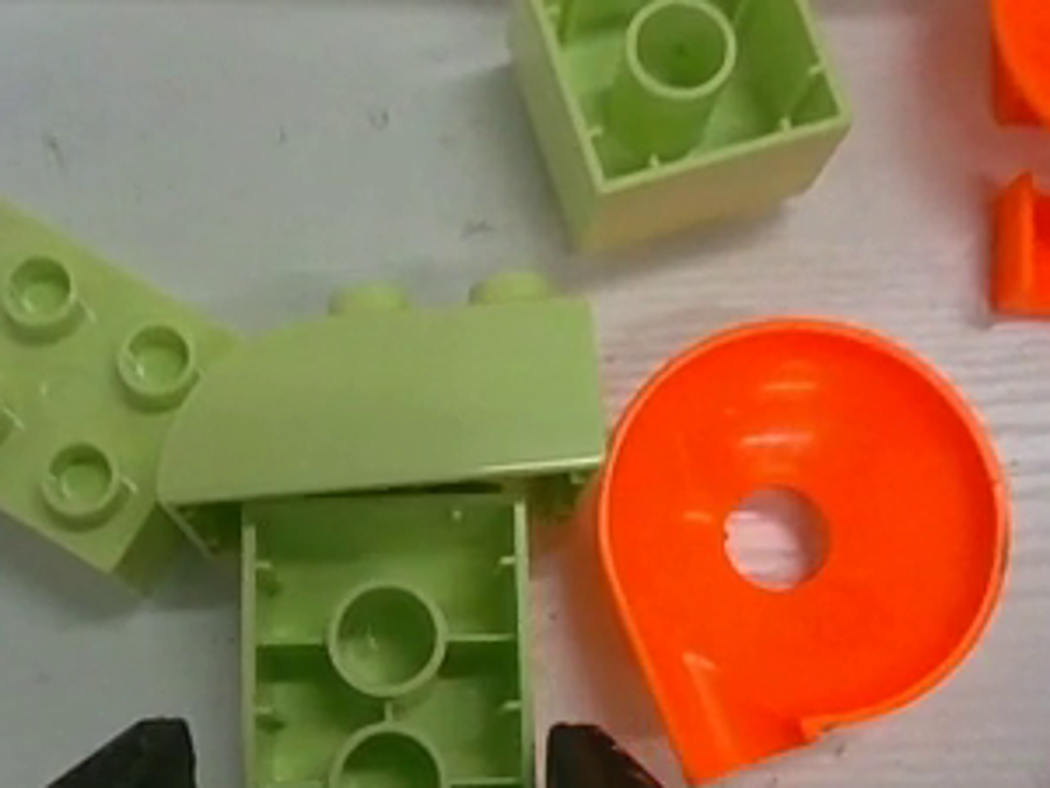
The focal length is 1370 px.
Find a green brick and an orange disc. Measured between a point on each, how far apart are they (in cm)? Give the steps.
Green brick: at (677, 75), depth ≈ 16.8 cm
Orange disc: at (817, 408), depth ≈ 16.2 cm
Difference in the image plane ≈ 4.5 cm
Depth difference = 16.8 - 16.2 = 0.6 cm
Total distance = √(difference in the image plane² + depth difference²) = √(4.5² + 0.6²) = 4.5 cm
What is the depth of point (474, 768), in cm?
14.9
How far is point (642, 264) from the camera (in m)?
0.18
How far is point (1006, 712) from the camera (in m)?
0.17
